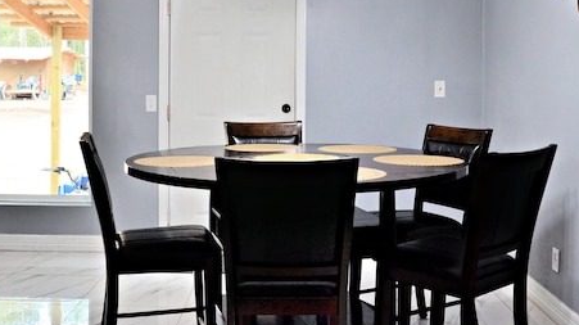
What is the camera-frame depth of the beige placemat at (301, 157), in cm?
286.4
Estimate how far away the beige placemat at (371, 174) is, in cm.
245.1
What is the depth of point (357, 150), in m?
3.257
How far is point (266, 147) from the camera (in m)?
3.240
